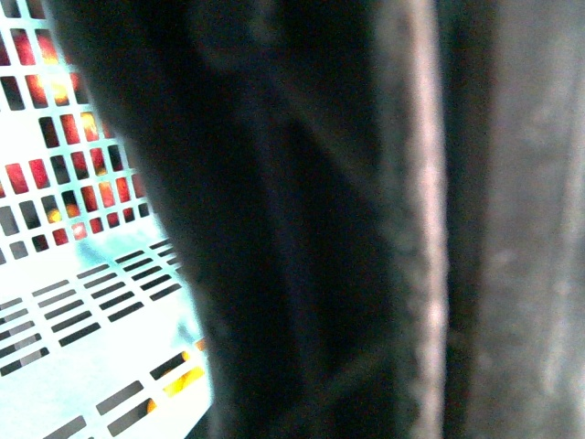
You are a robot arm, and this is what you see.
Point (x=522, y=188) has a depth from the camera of 3 inches.
